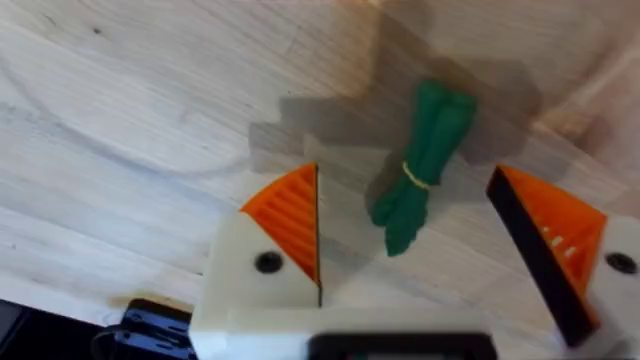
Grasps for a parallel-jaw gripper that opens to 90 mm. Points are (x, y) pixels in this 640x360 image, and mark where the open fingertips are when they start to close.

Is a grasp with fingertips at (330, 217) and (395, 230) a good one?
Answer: No

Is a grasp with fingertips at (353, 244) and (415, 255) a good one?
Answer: No

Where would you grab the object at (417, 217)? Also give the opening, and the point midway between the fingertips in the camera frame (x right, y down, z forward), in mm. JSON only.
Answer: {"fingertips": [[380, 169], [450, 184]], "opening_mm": 42, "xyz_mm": [56, -4, 206]}

